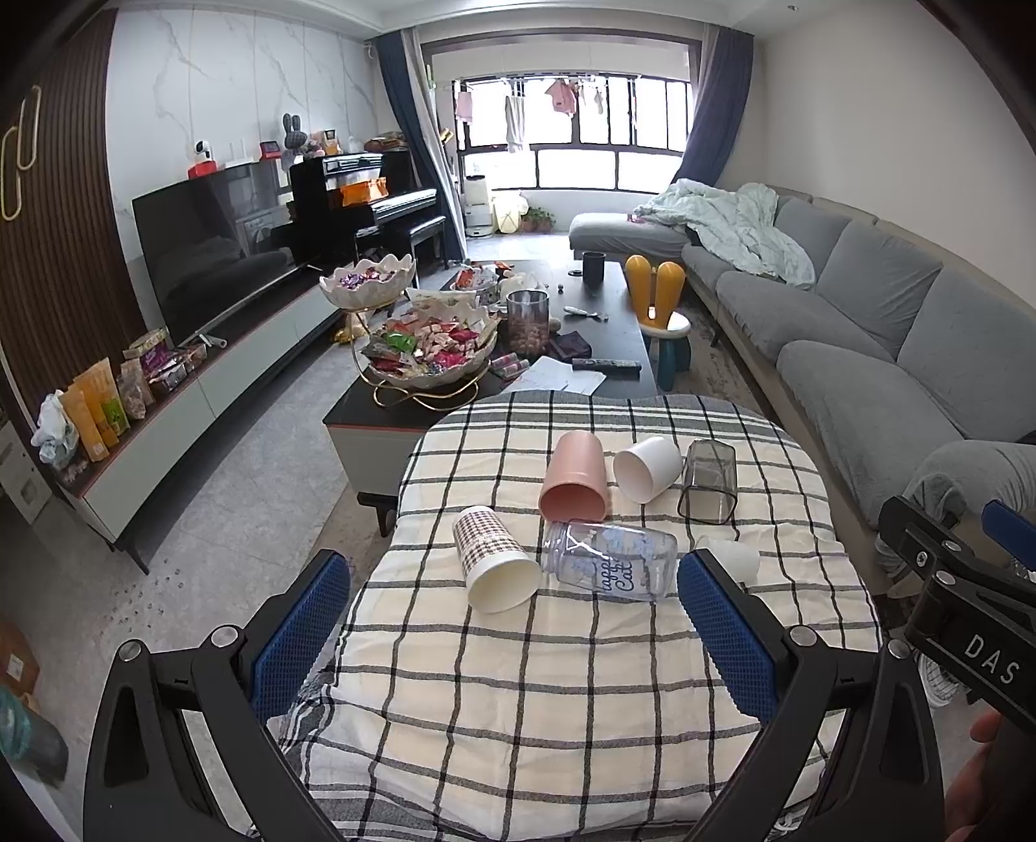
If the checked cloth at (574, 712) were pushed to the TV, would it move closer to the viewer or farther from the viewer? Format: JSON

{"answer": "farther"}

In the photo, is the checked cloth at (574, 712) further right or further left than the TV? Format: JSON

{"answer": "right"}

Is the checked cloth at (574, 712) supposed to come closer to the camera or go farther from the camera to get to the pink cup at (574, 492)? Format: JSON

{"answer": "farther"}

